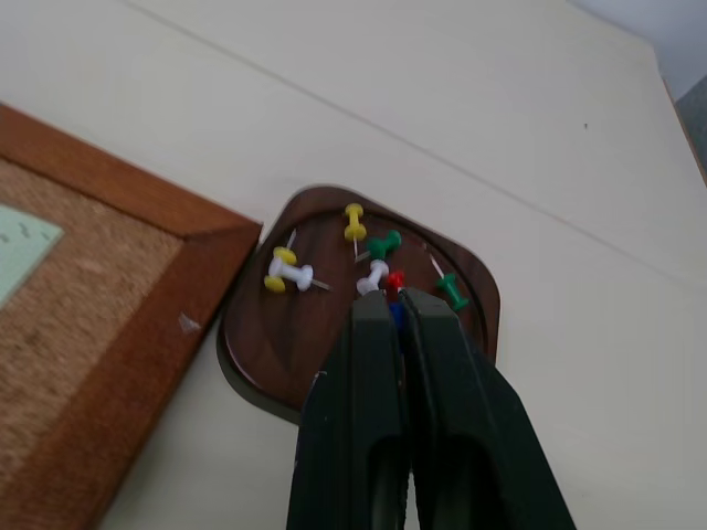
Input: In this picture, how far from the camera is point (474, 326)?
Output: It's about 17.7 centimetres away.
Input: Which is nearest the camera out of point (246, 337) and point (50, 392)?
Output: point (50, 392)
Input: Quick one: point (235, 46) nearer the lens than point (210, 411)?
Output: No
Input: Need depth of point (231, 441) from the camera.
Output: Depth: 12.8 centimetres.
